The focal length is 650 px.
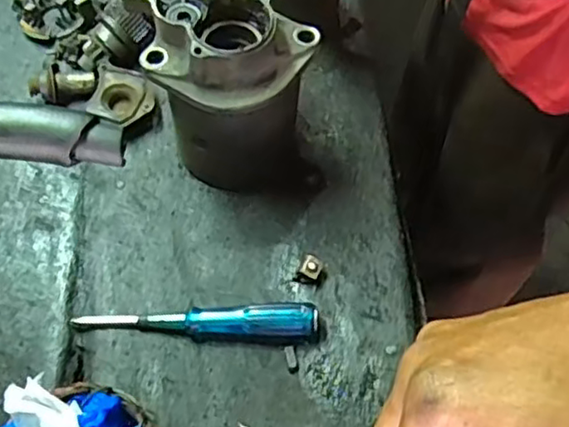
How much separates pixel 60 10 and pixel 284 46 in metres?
0.301

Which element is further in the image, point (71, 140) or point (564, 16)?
point (564, 16)

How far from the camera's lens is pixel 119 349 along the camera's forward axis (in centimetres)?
52.2

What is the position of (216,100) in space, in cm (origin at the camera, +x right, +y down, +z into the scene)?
(-5.2, -8.5, 48.9)

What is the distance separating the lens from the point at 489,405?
0.681 feet

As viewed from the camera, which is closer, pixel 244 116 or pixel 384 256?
pixel 244 116

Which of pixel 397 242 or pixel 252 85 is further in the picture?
pixel 397 242

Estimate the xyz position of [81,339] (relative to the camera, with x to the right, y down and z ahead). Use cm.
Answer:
(-16.7, 10.4, 52.9)

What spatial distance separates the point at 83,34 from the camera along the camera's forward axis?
651 mm

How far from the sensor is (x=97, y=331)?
20.78 inches

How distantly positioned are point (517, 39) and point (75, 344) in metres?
0.502

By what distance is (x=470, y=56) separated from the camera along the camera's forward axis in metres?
0.831

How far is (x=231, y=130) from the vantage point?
0.515 meters

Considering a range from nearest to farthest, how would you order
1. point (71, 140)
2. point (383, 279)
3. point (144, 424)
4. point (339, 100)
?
point (71, 140) < point (144, 424) < point (383, 279) < point (339, 100)

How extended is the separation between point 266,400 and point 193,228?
0.541 feet

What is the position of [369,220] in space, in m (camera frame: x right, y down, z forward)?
(0.074, 0.006, 0.582)

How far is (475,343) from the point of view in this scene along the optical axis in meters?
0.229

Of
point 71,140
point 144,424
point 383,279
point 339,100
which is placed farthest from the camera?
point 339,100

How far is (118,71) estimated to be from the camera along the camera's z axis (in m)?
0.628

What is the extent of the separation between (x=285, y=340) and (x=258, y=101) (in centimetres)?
19.1

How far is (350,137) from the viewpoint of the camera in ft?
2.037

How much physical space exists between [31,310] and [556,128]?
57.2 centimetres

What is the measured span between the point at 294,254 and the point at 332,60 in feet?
0.713
